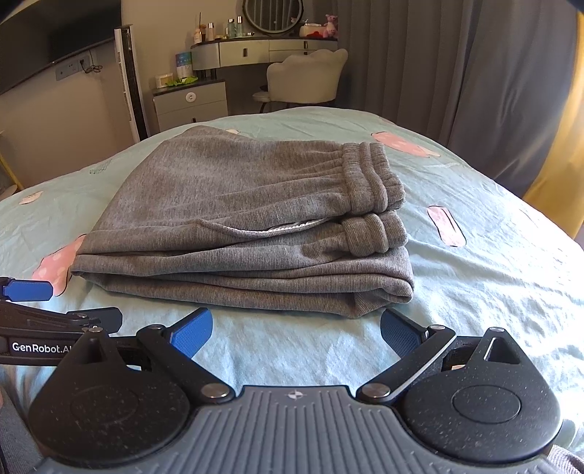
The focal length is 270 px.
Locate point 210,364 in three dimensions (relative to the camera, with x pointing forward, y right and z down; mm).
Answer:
(182, -64, 86)

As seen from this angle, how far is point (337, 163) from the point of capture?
0.928 feet

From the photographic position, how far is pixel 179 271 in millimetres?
198

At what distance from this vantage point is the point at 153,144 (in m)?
0.51

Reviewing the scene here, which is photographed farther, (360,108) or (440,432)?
(360,108)

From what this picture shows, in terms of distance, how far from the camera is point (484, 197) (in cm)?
36.2

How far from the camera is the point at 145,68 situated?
3.916ft

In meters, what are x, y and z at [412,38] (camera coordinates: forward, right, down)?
(0.940, 0.563, -1.028)

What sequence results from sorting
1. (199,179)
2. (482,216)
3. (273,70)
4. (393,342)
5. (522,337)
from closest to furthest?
1. (393,342)
2. (522,337)
3. (199,179)
4. (482,216)
5. (273,70)

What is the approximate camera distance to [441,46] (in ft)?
2.73

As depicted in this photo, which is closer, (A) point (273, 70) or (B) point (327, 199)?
(B) point (327, 199)

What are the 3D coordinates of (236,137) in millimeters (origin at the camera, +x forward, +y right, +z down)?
(335, -80, -148)

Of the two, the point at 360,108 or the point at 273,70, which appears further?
the point at 360,108

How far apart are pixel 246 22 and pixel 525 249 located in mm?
1892

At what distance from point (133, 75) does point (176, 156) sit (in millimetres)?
1354

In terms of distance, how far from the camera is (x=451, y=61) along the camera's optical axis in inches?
32.85

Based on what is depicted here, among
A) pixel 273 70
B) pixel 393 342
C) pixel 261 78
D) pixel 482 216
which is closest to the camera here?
pixel 393 342

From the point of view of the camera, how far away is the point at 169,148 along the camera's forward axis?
30.6 centimetres

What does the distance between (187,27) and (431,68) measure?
142.5 cm

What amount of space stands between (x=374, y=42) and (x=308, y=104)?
552 mm

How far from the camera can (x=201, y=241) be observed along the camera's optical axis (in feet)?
0.65

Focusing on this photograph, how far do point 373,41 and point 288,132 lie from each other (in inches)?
47.63

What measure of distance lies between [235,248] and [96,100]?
1834mm
